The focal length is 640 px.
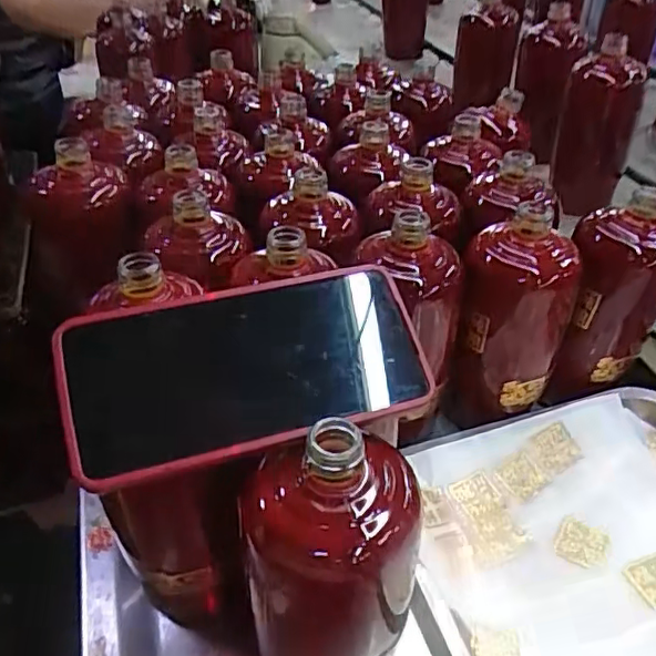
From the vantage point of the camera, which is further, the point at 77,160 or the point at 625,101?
the point at 625,101

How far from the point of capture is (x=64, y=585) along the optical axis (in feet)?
3.908

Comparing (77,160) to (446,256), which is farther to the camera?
(77,160)

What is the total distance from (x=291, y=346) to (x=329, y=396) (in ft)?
0.099

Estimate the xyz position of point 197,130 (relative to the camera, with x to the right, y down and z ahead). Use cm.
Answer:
(-12.2, -18.5, 59.9)

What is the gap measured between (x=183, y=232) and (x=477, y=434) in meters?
0.269

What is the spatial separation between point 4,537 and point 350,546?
1124 millimetres

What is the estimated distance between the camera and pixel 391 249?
442 millimetres

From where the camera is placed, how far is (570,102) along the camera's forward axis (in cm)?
75.1

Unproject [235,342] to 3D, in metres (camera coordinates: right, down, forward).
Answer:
(-0.045, 0.007, 0.310)

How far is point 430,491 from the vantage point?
464 millimetres

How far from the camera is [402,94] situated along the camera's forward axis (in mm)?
742

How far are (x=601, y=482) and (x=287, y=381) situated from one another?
29.7 centimetres

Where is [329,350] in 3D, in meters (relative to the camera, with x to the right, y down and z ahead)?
(0.001, 0.011, 0.313)

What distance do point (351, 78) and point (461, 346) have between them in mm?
413

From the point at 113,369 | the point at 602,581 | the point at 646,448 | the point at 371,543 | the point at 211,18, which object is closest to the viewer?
the point at 371,543

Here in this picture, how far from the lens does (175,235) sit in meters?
0.460

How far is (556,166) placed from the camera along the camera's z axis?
79.4cm

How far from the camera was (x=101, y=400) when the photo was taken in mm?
317

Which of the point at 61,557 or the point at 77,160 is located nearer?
the point at 77,160

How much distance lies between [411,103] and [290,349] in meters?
0.528

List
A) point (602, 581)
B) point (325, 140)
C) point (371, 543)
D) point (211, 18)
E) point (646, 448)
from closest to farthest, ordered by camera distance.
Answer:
point (371, 543) → point (602, 581) → point (646, 448) → point (325, 140) → point (211, 18)

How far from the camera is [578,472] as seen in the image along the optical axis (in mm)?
487
